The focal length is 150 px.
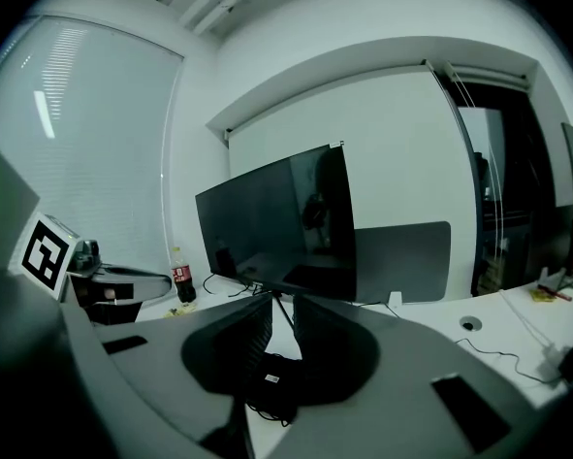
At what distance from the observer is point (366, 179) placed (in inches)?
21.65

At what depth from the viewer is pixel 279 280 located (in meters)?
0.429

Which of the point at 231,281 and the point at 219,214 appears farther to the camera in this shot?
the point at 231,281

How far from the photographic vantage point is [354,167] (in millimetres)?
567

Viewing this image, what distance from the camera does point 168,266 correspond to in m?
0.635

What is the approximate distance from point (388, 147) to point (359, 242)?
1.415 ft

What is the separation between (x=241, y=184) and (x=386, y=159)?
1.858 feet

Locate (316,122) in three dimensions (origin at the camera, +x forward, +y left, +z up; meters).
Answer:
(0.618, -0.149, 0.521)

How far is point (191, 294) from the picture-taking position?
0.564 m

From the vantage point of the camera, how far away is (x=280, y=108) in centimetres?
70.2

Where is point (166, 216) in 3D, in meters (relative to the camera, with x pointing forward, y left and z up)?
(0.637, 0.625, 0.063)

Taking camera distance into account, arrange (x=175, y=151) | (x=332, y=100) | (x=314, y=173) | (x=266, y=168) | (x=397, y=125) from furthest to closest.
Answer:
(x=175, y=151) > (x=332, y=100) > (x=397, y=125) > (x=266, y=168) > (x=314, y=173)

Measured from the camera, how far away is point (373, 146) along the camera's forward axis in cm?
51.5

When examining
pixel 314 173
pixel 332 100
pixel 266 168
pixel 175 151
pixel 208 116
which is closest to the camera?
pixel 314 173

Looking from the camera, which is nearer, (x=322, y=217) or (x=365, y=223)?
(x=322, y=217)

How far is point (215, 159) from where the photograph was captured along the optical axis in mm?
888

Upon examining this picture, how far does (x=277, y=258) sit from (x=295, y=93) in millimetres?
886

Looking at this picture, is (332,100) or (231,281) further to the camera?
(231,281)

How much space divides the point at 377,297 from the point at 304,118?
83.7cm

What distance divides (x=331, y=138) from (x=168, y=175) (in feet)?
2.801

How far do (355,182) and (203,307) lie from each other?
2.672ft

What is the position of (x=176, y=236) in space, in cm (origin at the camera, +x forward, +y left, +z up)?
(66.8, 57.5, -3.9)

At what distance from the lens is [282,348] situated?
30.7 centimetres
